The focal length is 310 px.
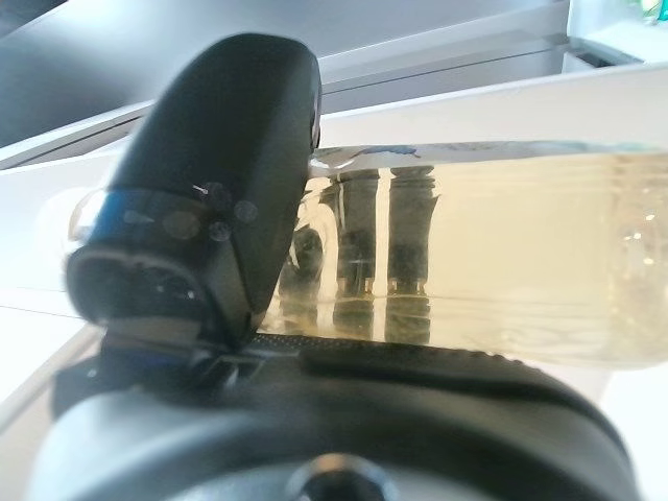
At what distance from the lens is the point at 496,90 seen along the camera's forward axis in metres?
0.225

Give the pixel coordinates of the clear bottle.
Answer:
(501, 261)
